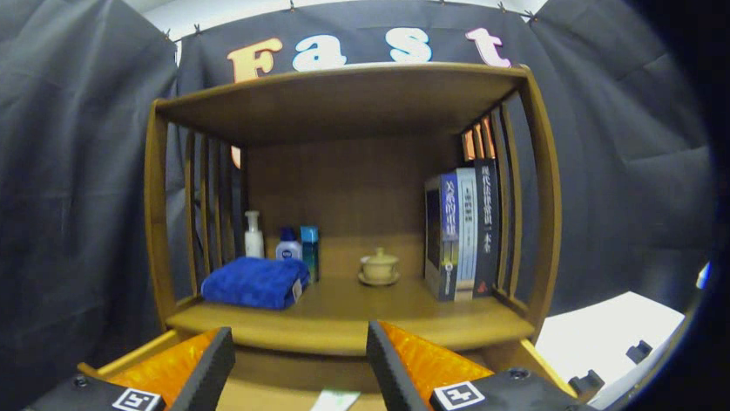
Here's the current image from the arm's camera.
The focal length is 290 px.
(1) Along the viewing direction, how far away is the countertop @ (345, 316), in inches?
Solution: 20.6 inches.
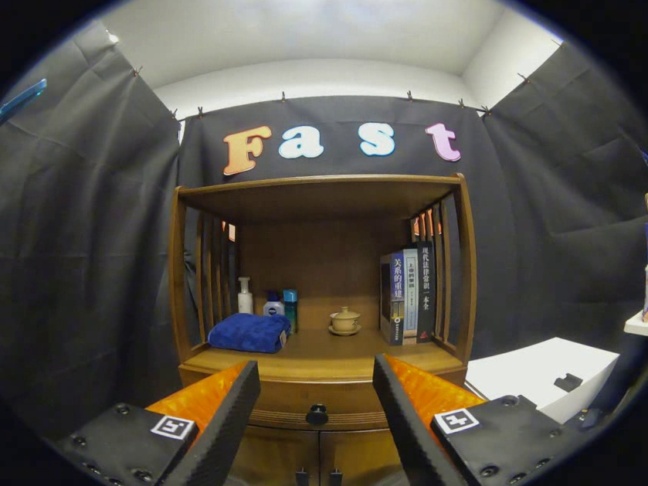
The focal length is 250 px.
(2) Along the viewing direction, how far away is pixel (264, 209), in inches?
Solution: 28.7 inches.
